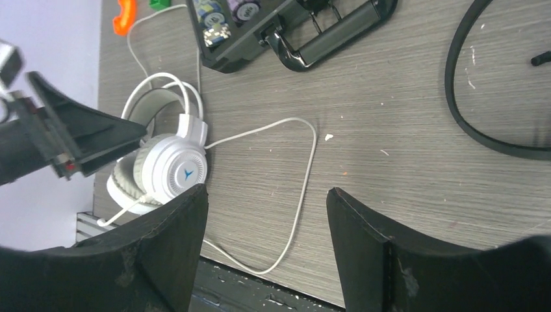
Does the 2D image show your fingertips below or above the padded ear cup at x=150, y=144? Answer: Below.
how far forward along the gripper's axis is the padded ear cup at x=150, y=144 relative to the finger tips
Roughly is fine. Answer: 0.18 m.
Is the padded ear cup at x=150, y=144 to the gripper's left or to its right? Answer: Left.
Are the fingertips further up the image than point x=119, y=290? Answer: Yes.
